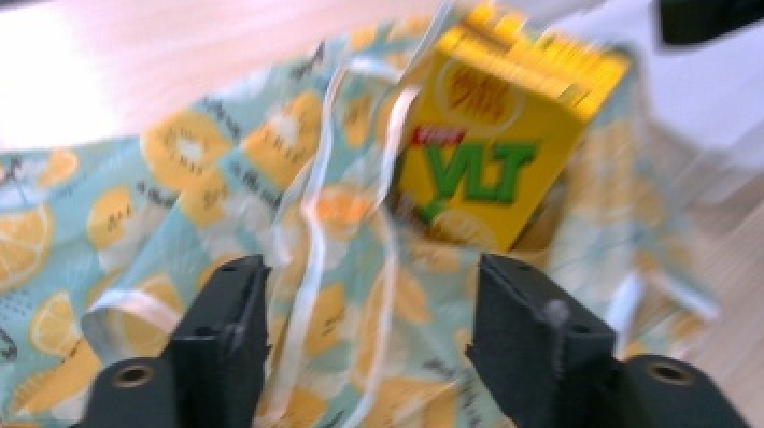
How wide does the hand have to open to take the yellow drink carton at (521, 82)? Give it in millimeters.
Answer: 60 mm
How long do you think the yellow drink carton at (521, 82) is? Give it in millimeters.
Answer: 94 mm
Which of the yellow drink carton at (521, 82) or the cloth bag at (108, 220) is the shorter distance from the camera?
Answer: the yellow drink carton
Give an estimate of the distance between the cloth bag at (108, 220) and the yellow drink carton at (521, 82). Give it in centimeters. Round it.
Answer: 18 cm
